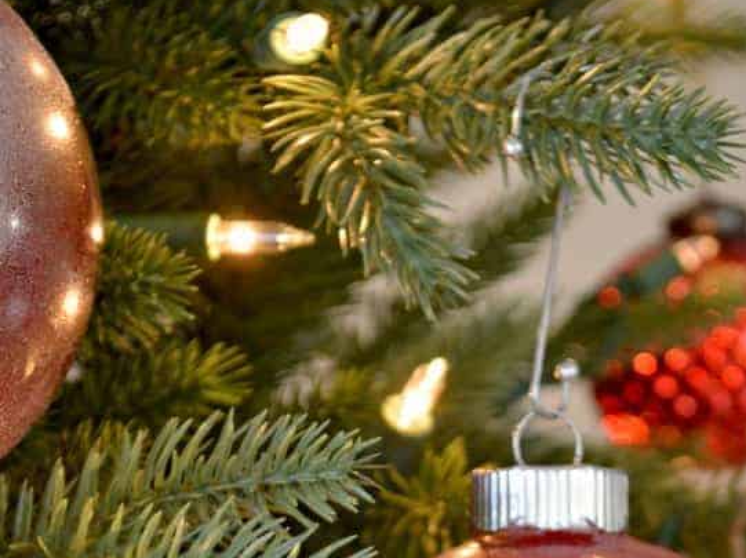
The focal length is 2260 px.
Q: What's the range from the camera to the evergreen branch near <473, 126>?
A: It's 31.8cm away.
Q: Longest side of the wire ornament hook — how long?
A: 5.9cm.
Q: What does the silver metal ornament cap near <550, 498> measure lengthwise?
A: 2.2cm.
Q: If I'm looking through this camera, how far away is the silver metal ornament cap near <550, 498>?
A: I'd estimate 32.2cm.
